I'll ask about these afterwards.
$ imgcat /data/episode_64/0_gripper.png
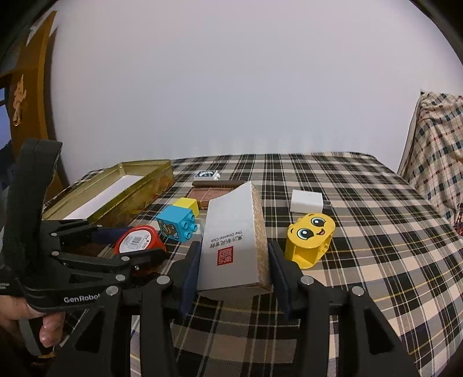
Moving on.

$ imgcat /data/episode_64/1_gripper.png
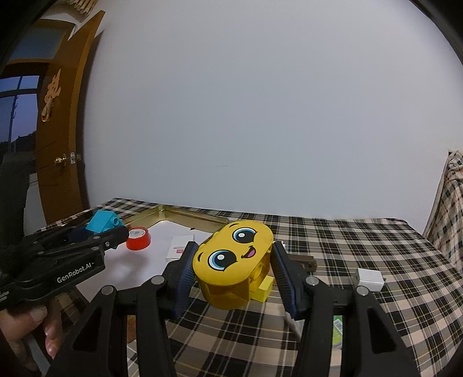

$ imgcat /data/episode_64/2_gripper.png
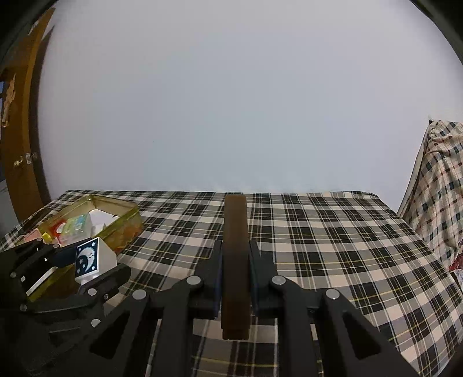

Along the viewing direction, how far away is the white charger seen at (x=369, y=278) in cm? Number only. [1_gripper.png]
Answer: 18.4
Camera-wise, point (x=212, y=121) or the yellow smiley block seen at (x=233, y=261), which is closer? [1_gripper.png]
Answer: yellow smiley block seen at (x=233, y=261)
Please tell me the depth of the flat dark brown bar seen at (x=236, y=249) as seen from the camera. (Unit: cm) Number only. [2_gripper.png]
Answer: 10.6
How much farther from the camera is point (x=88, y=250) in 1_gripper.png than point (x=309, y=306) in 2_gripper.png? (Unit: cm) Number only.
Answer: 2.9
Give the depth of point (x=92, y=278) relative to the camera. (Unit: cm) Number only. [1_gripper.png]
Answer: 19.0
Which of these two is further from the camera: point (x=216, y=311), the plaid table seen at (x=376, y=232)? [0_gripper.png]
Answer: plaid table seen at (x=376, y=232)
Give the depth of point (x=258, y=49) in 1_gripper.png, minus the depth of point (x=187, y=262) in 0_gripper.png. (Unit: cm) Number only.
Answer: 30.3
